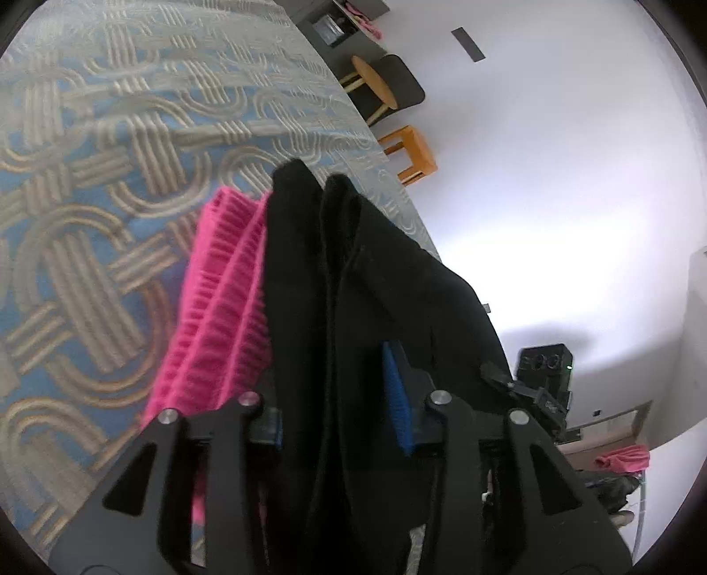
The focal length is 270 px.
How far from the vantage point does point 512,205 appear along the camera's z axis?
4.977 feet

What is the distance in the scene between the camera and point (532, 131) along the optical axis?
122.5 cm

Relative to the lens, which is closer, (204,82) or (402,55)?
(204,82)

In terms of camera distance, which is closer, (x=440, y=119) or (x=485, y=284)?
(x=440, y=119)

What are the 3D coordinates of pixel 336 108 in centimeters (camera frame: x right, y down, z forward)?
(-0.6, -29.0, 38.4)

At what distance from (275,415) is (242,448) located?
1.8 cm

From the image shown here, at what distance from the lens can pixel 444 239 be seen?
187.9cm

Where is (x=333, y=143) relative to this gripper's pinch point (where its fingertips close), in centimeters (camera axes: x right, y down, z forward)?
(-0.9, -22.4, 20.4)

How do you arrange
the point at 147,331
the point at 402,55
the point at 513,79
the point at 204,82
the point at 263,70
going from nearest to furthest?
the point at 147,331
the point at 204,82
the point at 263,70
the point at 513,79
the point at 402,55

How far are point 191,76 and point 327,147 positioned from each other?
0.19 m

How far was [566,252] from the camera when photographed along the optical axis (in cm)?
141.8

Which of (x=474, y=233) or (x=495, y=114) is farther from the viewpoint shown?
(x=474, y=233)

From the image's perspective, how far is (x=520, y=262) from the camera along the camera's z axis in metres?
1.64

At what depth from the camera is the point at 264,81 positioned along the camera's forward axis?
0.27 metres

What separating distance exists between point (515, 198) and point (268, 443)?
6.405 ft

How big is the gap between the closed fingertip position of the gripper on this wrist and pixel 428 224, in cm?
193.0

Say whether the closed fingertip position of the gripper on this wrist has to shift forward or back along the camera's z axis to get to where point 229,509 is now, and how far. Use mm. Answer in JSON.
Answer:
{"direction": "back", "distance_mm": 91}

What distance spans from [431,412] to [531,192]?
1928 millimetres

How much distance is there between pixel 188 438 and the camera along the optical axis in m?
0.06

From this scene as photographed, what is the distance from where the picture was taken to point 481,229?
1707 mm

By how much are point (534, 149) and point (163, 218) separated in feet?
6.40

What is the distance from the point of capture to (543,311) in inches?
65.82

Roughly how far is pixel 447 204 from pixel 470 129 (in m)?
0.56

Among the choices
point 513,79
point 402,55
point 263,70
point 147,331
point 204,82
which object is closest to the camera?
point 147,331

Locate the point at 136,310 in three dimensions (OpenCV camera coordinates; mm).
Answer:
(-106, 13, 113)

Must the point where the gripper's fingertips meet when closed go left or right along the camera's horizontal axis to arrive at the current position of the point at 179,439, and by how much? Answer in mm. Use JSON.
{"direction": "left", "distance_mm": 45}

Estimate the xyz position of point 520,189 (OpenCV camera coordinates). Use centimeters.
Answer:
(118.9, -63.1, 144.2)
